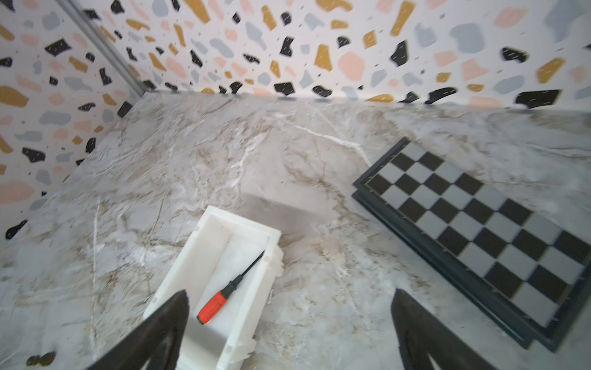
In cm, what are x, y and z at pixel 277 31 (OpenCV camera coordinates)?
(-2.9, -29.9, 43.7)

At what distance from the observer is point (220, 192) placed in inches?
16.27

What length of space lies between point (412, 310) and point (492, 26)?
453 mm

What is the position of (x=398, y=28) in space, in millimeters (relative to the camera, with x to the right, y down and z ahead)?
(189, -256, 366)

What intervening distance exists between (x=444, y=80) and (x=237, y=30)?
44.3 cm

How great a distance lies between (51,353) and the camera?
318 mm

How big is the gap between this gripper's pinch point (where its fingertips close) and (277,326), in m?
0.225

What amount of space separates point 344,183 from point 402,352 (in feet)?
0.959

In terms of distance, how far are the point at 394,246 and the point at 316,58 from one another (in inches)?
15.23

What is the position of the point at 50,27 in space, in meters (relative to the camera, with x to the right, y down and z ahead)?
(-0.595, -0.359, 0.510)

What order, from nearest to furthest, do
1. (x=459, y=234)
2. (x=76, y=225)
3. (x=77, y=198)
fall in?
(x=459, y=234)
(x=76, y=225)
(x=77, y=198)

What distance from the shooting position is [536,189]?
0.988 ft

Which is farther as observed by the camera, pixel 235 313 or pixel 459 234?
pixel 235 313

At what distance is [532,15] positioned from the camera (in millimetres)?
300

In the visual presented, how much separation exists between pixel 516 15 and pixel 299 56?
0.352m

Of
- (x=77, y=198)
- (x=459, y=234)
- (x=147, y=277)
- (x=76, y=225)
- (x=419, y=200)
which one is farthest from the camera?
(x=77, y=198)

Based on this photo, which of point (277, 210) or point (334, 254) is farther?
point (277, 210)

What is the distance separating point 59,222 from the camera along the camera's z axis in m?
0.457

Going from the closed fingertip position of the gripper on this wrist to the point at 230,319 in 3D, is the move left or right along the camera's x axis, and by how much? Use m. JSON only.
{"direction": "left", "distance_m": 0.087}

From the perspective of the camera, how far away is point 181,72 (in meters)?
0.609

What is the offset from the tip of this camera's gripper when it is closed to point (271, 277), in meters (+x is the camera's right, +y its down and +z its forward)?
(-0.027, 0.070, 0.190)

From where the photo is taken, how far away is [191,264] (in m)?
0.283

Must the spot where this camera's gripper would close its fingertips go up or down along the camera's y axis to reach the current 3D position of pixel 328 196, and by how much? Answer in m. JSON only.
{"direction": "up", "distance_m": 0.029}

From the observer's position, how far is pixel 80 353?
31.1cm

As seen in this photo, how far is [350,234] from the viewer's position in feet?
1.055

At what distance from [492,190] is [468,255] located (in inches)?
3.86

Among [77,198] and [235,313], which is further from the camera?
[77,198]
